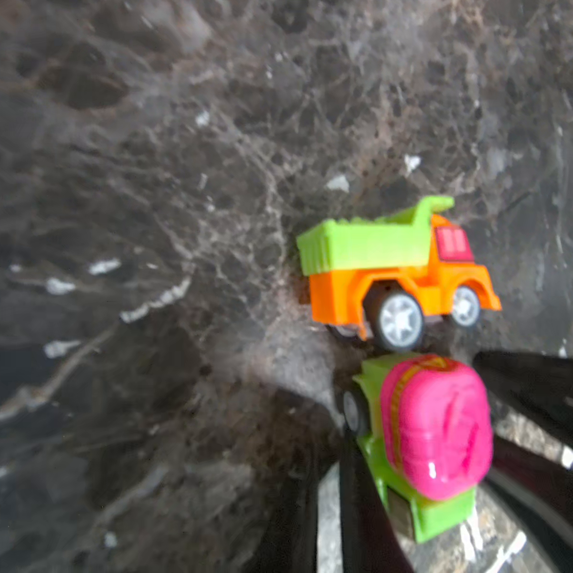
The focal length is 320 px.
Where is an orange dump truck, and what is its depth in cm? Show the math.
Location: (392, 271)
Edge pixels: (311, 297), (474, 260)
Size in pixels = √((474 − 311)² + (297 − 260)²) = 167 px
Real size ≈ 4.5 cm
Depth = focal length × real size / size in pixels = 320 × 4.5 / 167 = 8.6 cm
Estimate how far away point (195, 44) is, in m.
0.082
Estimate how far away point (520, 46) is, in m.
0.129
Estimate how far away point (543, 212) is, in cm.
13.9
